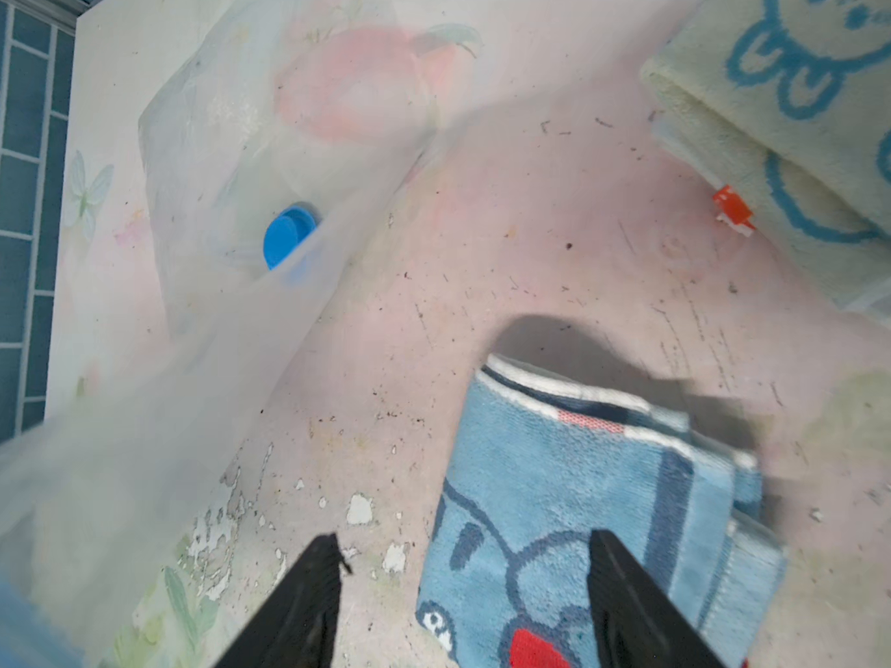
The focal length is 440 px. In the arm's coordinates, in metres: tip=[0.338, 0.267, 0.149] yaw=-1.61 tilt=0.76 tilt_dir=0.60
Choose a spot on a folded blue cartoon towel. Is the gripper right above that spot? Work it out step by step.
Folded blue cartoon towel: at (585, 505)
Spot straight below the gripper: (581, 457)
Error right in the image ≈ 0.000 m
Error up in the image ≈ -0.020 m
Image right, in the arm's axes = (cos(yaw), sin(yaw)) = (cos(-1.61), sin(-1.61)) = (-0.039, -0.999)
Image up, in the arm's axes = (-sin(yaw), cos(yaw)) = (0.999, -0.039)
Move = error right × image right + error up × image up = 0.000 × (-0.039, -0.999) + (-0.020) × (0.999, -0.039) = (-0.020, 0.001) m
New position = tip + move = (0.338, 0.267) + (-0.020, 0.001) = (0.318, 0.268) m
Distance to move = √((-0.020)² + 0.001²) = 0.02002 m
Lined up (within 0.02 m)? 0.02002 ≥ 0.02, so no
